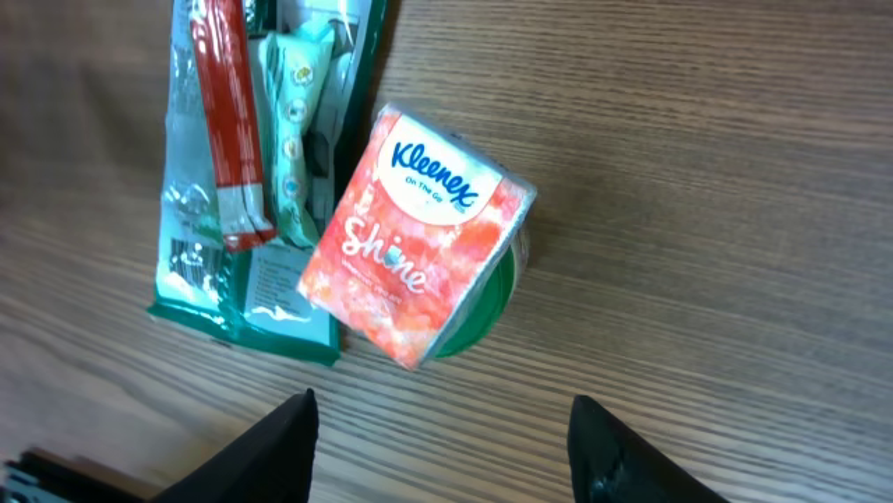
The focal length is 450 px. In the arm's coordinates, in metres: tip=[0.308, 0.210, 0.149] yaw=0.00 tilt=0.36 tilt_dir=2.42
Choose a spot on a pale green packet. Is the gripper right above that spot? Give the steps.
Pale green packet: at (296, 55)
Where the gripper would land: (499, 306)
Error right in the picture ≈ -0.114 m
Error up in the picture ≈ 0.105 m
Picture right, in the arm's axes = (cos(yaw), sin(yaw)) = (cos(0.00), sin(0.00)) = (1.000, 0.000)
Picture up, in the arm's axes = (-sin(yaw), cos(yaw)) = (0.000, 1.000)
Move = error right × picture right + error up × picture up = -0.114 × (1.000, 0.000) + 0.105 × (0.000, 1.000) = (-0.114, 0.105) m
New position = tip + move = (0.308, 0.210) + (-0.114, 0.105) = (0.194, 0.315) m
Distance to move = √((-0.114)² + 0.105²) = 0.155 m
Lined up (within 0.02 m)? 0.155 ≥ 0.02, so no
